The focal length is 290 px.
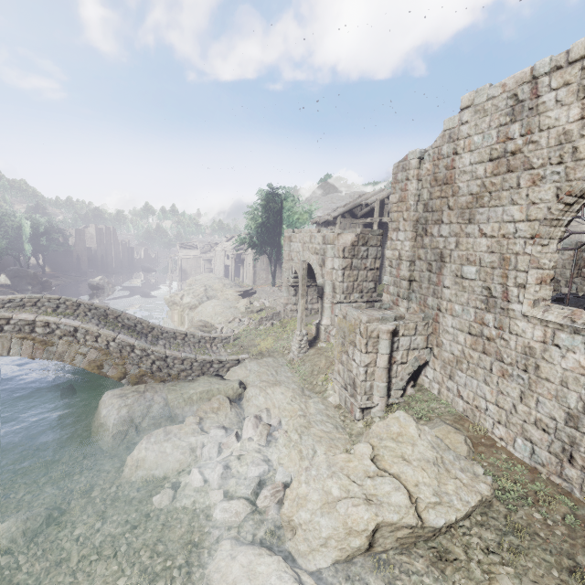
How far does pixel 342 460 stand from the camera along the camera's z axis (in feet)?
21.8

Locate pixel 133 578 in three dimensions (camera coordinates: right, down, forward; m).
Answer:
(-3.55, 6.40, 6.55)

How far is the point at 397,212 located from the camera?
11.3m

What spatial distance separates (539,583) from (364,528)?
3199 mm

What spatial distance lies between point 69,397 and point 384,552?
51.1 ft

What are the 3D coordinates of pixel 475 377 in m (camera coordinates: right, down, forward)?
(5.47, 2.55, 8.73)

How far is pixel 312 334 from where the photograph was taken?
56.8 feet

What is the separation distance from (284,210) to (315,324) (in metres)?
23.9

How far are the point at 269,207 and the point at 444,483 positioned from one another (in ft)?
109

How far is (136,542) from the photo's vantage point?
24.2 ft

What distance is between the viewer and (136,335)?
1568 cm

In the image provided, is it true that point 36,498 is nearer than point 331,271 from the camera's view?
Yes

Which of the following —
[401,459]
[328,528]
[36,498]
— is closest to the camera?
[328,528]

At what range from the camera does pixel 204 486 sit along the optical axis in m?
8.66

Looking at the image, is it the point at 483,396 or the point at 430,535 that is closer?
the point at 430,535

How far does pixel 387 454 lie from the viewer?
6.55 metres

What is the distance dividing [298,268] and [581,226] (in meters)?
36.6

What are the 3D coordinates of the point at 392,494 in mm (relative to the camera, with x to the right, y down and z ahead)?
(2009, 4064, 5871)

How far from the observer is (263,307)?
25.8 m

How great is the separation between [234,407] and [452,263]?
966 cm

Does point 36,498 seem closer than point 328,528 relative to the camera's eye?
No

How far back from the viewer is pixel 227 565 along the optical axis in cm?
635

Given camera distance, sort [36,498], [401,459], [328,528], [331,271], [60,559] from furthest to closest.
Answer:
[331,271]
[36,498]
[60,559]
[401,459]
[328,528]
